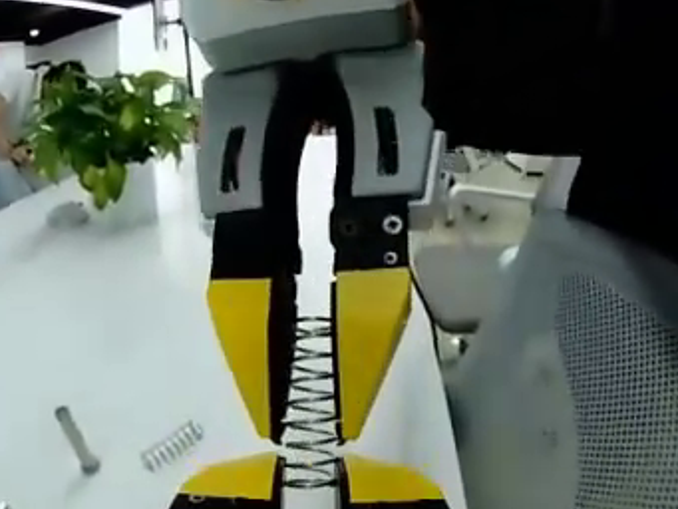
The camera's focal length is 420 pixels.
what depth is the spring seen at (313, 386) at
Approx. 11.7 cm

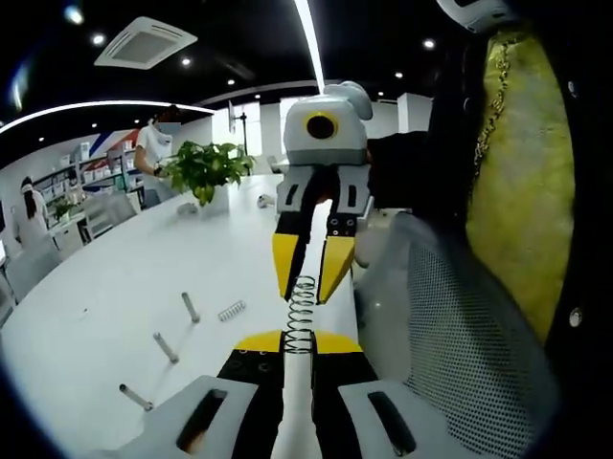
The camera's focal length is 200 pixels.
what depth is the spot at pixel (351, 286) at
Approx. 37.2 cm

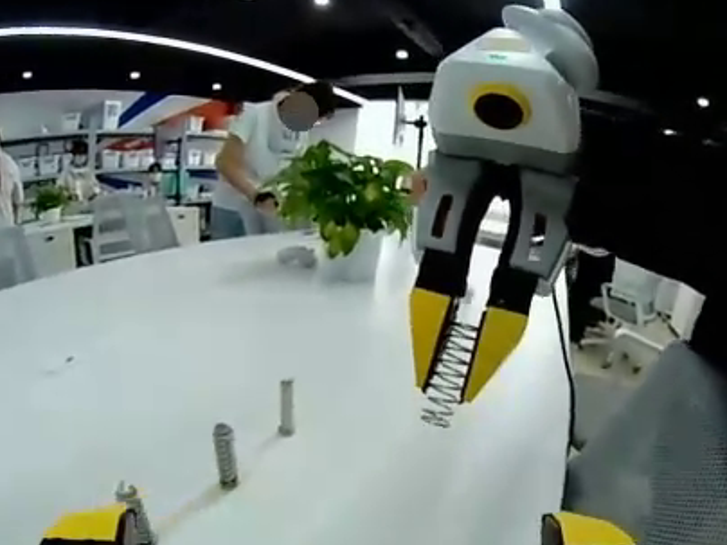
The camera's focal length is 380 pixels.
what depth is the plant seen at (348, 196) at
Approx. 83.2 cm

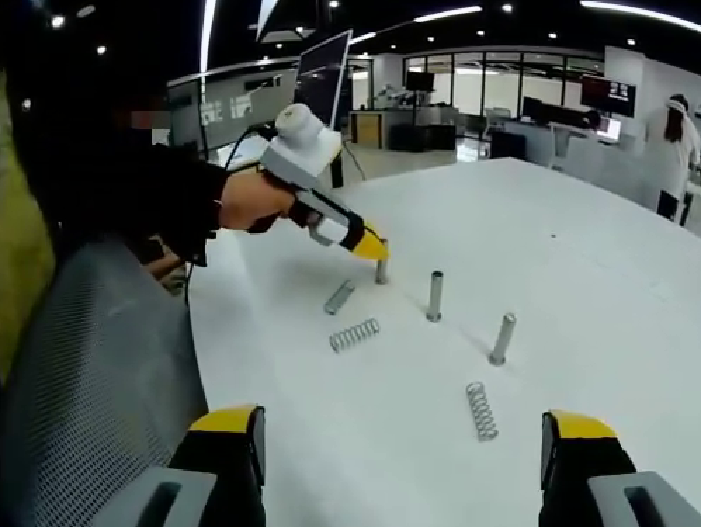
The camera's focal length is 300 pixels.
what depth is the spot at pixel (618, 422) at
Approx. 15.6 cm

